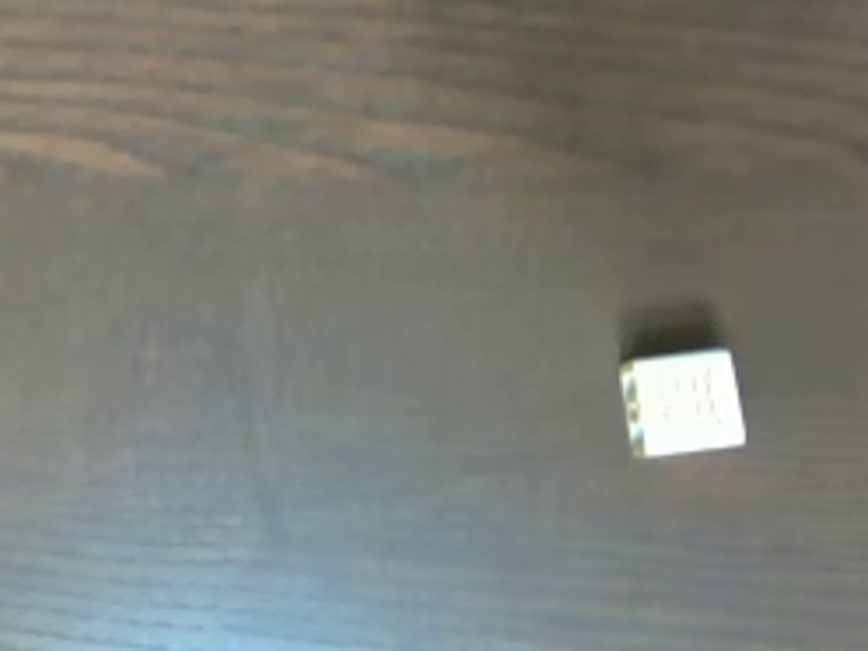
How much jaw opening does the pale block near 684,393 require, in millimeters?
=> 33
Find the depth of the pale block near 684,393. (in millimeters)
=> 350
